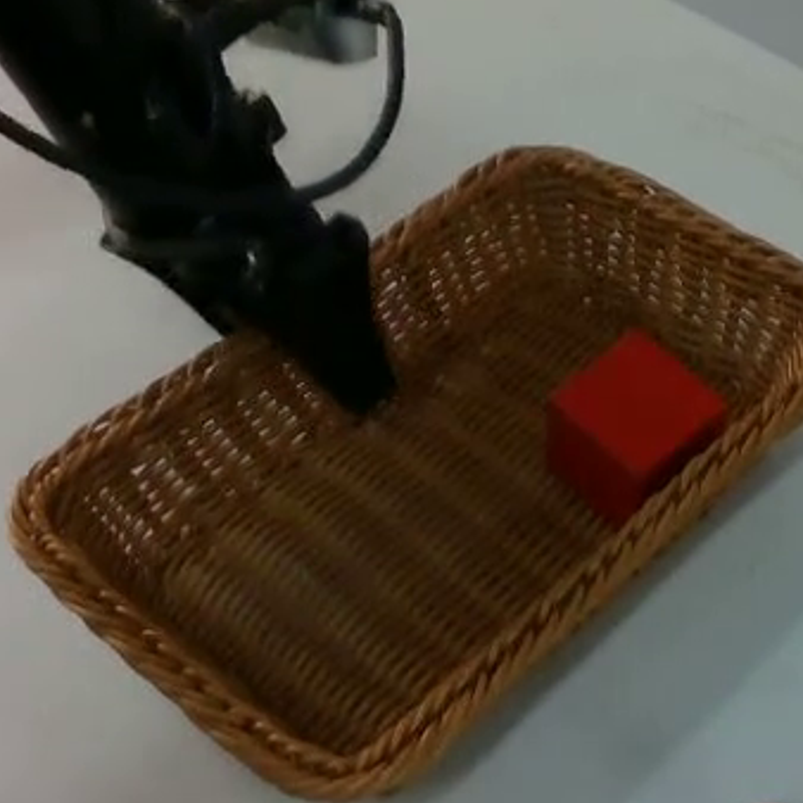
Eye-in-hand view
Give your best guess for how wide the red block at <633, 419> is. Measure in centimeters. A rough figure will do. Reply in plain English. A grasp on the red block at <633, 419> requires a jaw opening of about 6 cm.
